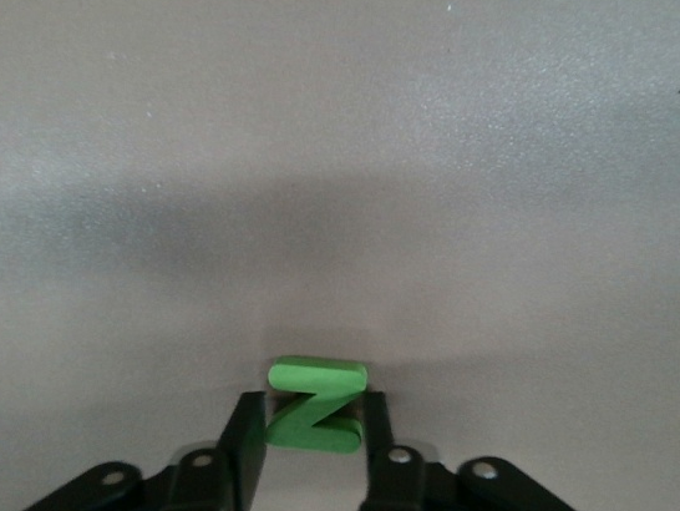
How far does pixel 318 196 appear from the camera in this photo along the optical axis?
0.504 ft

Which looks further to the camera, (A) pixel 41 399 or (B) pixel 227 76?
(A) pixel 41 399

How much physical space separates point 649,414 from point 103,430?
18.8cm

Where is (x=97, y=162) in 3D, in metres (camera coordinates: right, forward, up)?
(-0.078, 0.155, 0.030)

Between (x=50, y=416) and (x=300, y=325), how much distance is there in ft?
0.314

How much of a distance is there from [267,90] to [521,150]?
0.267ft

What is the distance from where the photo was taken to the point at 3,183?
0.157 m

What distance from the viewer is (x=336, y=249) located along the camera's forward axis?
0.514 feet

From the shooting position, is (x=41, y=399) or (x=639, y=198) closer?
(x=639, y=198)

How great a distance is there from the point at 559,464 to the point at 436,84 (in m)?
0.134

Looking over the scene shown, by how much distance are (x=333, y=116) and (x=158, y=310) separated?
0.283ft

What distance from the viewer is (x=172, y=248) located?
159 millimetres

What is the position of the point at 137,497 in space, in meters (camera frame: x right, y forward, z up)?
(-0.046, 0.109, -0.054)

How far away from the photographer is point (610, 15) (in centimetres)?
14.1

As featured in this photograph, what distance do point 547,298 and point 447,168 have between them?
5.4 cm

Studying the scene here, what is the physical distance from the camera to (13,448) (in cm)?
17.4

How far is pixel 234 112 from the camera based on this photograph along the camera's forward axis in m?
0.150

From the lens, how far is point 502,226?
153mm

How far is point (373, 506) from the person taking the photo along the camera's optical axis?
0.093 m

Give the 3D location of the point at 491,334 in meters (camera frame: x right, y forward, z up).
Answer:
(0.050, 0.159, -0.026)
